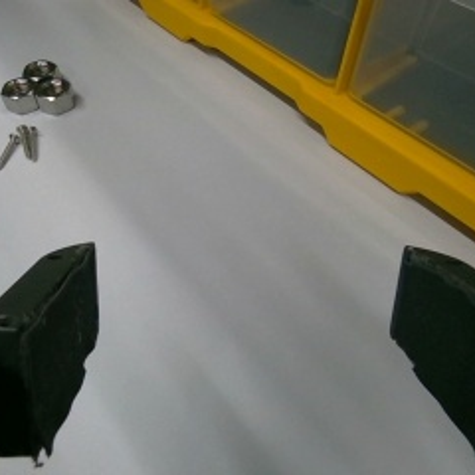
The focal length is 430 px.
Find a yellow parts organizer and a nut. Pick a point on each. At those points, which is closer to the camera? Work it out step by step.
Yellow parts organizer: at (462, 92), depth ≈ 18.7 cm
Nut: at (54, 94), depth ≈ 25.9 cm
Depths: 18.7 < 25.9
Closer to the camera: yellow parts organizer
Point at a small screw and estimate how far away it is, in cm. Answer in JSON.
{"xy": [12, 143], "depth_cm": 24.8}
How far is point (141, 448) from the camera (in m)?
0.154
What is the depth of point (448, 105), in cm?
19.5
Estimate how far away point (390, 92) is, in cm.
21.3
